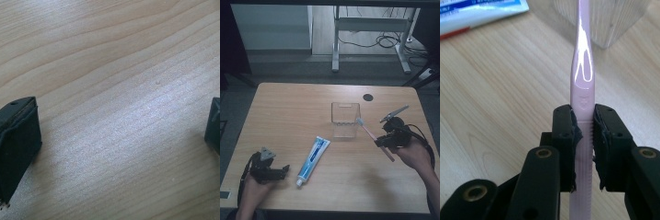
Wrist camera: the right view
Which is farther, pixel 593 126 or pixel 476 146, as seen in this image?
pixel 476 146

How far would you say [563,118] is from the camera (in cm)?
8.9

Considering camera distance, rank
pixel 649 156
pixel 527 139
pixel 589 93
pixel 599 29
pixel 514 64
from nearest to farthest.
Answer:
pixel 649 156 < pixel 589 93 < pixel 599 29 < pixel 527 139 < pixel 514 64

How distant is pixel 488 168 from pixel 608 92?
0.16 meters

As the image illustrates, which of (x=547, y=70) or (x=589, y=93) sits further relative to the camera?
(x=547, y=70)

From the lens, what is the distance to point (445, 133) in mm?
246

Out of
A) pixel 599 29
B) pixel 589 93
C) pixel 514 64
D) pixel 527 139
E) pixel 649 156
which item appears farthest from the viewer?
pixel 514 64

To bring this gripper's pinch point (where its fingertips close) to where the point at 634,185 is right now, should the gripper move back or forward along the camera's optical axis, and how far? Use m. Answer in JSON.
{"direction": "back", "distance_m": 0.044}

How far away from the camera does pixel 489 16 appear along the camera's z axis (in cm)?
25.2

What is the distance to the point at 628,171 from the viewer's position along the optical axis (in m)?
0.07

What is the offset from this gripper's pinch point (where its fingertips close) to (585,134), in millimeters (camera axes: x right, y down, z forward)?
(0, 6, -13)

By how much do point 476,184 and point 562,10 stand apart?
23.7 cm

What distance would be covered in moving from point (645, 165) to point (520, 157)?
7.10 inches

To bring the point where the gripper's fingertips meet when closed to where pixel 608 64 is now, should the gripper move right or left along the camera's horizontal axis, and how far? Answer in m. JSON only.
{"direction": "right", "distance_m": 0.053}

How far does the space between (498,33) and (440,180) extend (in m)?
0.19

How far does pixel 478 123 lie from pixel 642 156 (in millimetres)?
210

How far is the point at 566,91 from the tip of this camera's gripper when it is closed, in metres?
0.13

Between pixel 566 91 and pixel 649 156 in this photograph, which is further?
pixel 566 91

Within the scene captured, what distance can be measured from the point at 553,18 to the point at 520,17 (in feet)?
0.14

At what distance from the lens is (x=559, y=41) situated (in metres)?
0.25

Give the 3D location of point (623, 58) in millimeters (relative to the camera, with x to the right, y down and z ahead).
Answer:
(88, -61, 231)

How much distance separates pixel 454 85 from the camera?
257mm

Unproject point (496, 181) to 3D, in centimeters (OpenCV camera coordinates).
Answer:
(-5.9, 8.0, 22.5)

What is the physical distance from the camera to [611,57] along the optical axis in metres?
0.23

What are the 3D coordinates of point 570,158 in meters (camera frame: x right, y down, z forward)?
(0.008, 0.019, 0.076)

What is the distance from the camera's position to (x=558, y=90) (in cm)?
23.5

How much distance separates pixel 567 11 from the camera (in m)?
0.24
